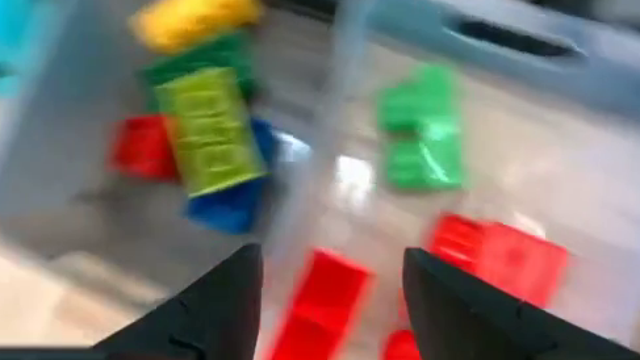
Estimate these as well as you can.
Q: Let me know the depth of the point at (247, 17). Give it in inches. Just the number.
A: 10.2
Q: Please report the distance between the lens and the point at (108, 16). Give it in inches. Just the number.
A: 9.1
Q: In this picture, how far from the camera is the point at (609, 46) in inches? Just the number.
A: 7.4
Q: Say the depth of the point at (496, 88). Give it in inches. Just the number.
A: 9.7
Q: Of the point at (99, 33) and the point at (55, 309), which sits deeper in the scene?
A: point at (55, 309)
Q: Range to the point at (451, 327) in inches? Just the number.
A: 3.2
